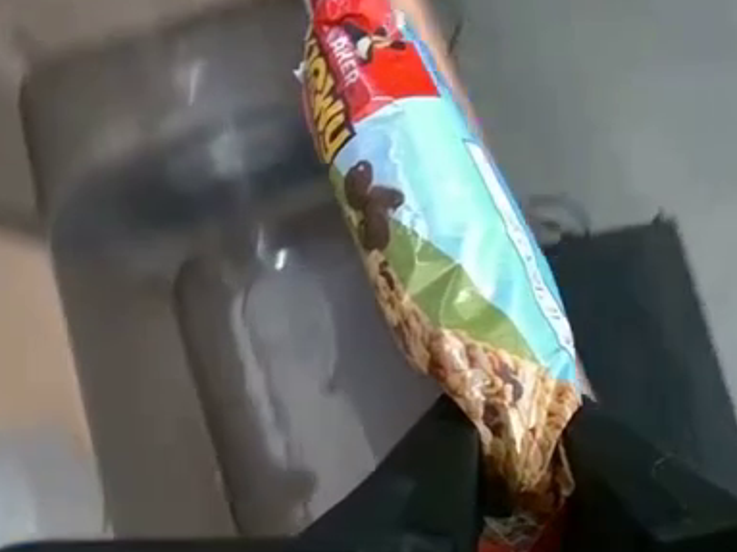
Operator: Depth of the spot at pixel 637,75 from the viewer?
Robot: Approximately 123.1 cm
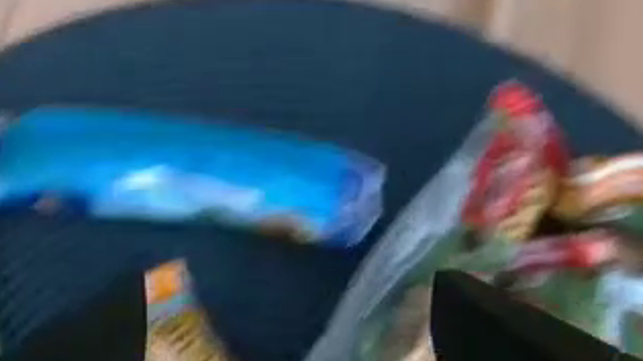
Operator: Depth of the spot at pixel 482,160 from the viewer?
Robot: Approximately 21.2 cm
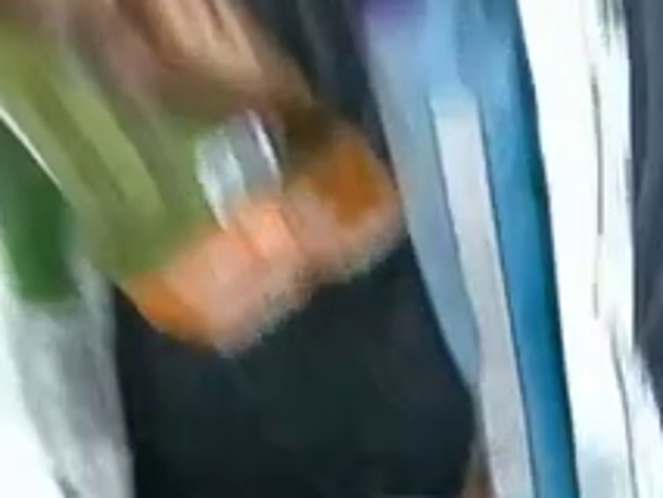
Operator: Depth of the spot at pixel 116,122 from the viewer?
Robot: Approximately 11.6 cm
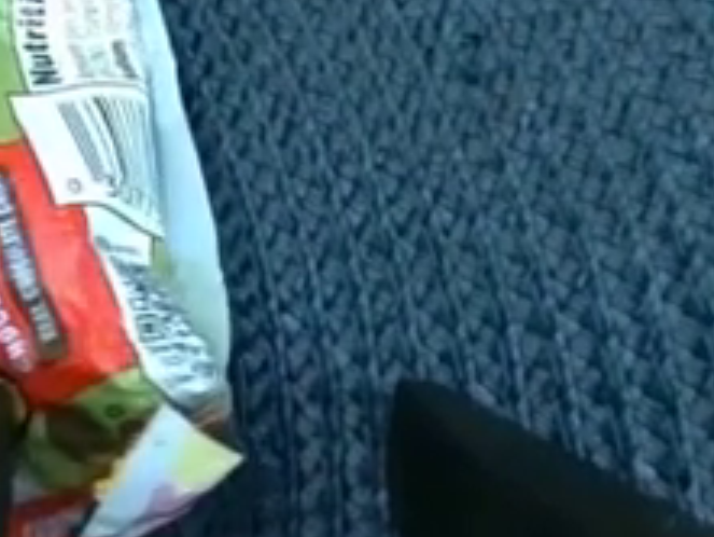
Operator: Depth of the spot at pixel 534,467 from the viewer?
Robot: Approximately 8.8 cm
